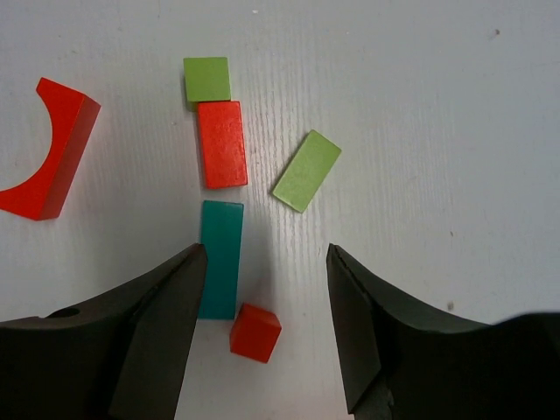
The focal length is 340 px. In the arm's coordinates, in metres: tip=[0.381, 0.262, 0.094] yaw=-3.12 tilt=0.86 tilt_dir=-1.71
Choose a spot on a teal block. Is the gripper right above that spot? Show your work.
Teal block: at (222, 218)
Where the gripper would land: (248, 235)
Gap right in the image ≈ -0.018 m
Gap up in the image ≈ 0.012 m
Image right, in the arm's axes = (cos(yaw), sin(yaw)) = (cos(-3.12), sin(-3.12)) = (-1.000, -0.022)
Image up, in the arm's axes = (-sin(yaw), cos(yaw)) = (0.022, -1.000)
Move = gap right * image right + gap up * image up = -0.018 * (-1.000, -0.022) + 0.012 * (0.022, -1.000) = (0.018, -0.012) m
Target = tip + move = (0.381, 0.262) + (0.018, -0.012) = (0.399, 0.250) m
Length of the move = sqrt(0.018^2 + (-0.012)^2) = 0.022 m
Lined up (within 0.02 m)? 0.022 >= 0.02, so no
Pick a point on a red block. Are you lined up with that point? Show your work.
Red block: at (220, 124)
Where the gripper would land: (248, 235)
Gap right in the image ≈ -0.019 m
Gap up in the image ≈ 0.067 m
Image right, in the arm's axes = (cos(yaw), sin(yaw)) = (cos(-3.12), sin(-3.12)) = (-1.000, -0.022)
Image up, in the arm's axes = (-sin(yaw), cos(yaw)) = (0.022, -1.000)
Move = gap right * image right + gap up * image up = -0.019 * (-1.000, -0.022) + 0.067 * (0.022, -1.000) = (0.020, -0.067) m
Target = tip + move = (0.381, 0.262) + (0.020, -0.067) = (0.401, 0.195) m
Length of the move = sqrt(0.020^2 + (-0.067)^2) = 0.070 m
Lined up (within 0.02 m)? 0.070 >= 0.02, so no
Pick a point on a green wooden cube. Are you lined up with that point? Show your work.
Green wooden cube: at (206, 73)
Where the gripper would land: (248, 235)
Gap right in the image ≈ -0.027 m
Gap up in the image ≈ 0.096 m
Image right, in the arm's axes = (cos(yaw), sin(yaw)) = (cos(-3.12), sin(-3.12)) = (-1.000, -0.022)
Image up, in the arm's axes = (-sin(yaw), cos(yaw)) = (0.022, -1.000)
Move = gap right * image right + gap up * image up = -0.027 * (-1.000, -0.022) + 0.096 * (0.022, -1.000) = (0.029, -0.095) m
Target = tip + move = (0.381, 0.262) + (0.029, -0.095) = (0.410, 0.167) m
Length of the move = sqrt(0.029^2 + (-0.095)^2) = 0.099 m
Lined up (within 0.02 m)? 0.099 >= 0.02, so no
